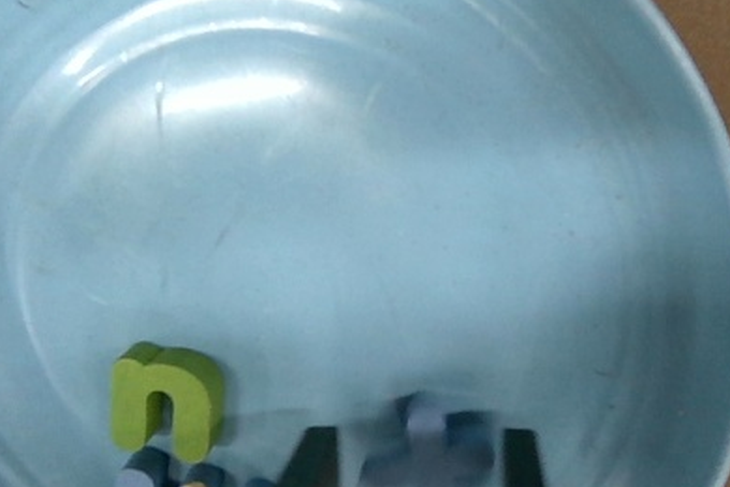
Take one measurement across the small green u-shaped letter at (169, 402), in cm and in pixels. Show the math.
Real size: about 2.4 cm
Edges: (113, 393), (222, 411)
Apparent size = sqrt((222 - 113)^2 + (411 - 393)^2) = 110 px
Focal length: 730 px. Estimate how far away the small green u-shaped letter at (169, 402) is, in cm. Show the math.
Depth = focal length * real size / apparent size = 730 * 2.4 / 110 = 15.9 cm
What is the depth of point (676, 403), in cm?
15.0
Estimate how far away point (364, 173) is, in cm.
15.3
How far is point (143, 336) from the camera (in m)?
0.164
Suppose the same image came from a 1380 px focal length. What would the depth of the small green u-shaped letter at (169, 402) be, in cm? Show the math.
Depth = focal length * real size / apparent size = 1380 * 2.4 / 110 = 30.1 cm
